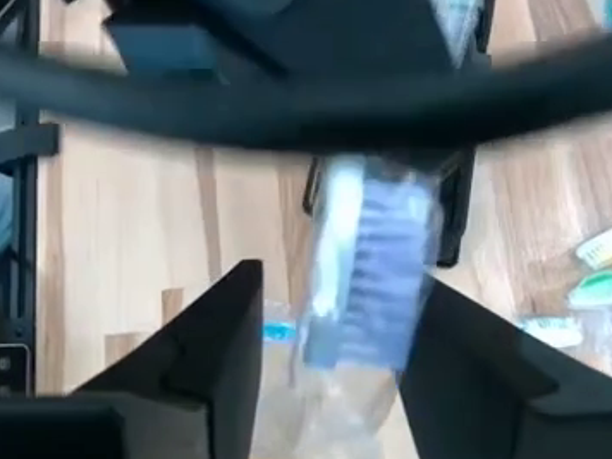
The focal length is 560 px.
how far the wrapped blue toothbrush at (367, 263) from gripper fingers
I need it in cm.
1.4 cm

